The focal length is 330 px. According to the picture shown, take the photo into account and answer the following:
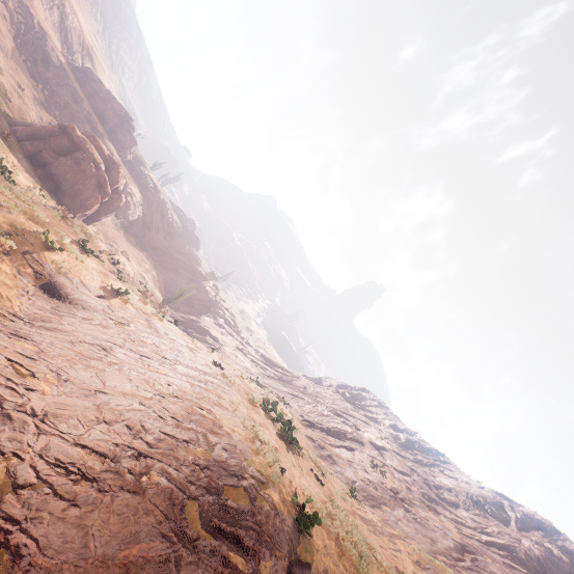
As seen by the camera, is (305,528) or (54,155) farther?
(54,155)

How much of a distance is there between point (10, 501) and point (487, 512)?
37.3 meters

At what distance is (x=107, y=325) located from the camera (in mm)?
9966

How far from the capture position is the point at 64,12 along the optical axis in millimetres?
48681

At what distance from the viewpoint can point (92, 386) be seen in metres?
6.04

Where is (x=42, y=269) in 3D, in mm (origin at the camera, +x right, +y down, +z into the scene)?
(-7643, -554, 10361)

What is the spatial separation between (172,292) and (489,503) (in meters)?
45.4

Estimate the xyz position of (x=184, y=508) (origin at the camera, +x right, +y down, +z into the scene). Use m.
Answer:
(-1.52, 3.27, 4.97)

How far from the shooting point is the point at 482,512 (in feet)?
95.9

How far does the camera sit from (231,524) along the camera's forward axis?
526 cm

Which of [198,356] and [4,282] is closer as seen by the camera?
[4,282]

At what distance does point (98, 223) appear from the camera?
128ft

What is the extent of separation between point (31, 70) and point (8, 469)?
52.2 meters

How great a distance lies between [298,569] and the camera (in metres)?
5.70

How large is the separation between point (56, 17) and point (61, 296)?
197 ft

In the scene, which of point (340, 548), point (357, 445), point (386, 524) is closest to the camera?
point (340, 548)

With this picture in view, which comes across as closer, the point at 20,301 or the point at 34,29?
the point at 20,301

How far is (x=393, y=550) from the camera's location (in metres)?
11.5

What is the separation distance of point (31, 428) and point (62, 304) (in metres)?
6.32

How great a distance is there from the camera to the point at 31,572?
10.9 feet

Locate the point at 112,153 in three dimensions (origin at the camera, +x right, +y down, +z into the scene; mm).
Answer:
(-25772, -19791, 48757)

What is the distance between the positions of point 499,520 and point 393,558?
84.5 feet

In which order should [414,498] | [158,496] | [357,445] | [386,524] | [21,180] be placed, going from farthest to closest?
[357,445] > [414,498] > [21,180] > [386,524] > [158,496]
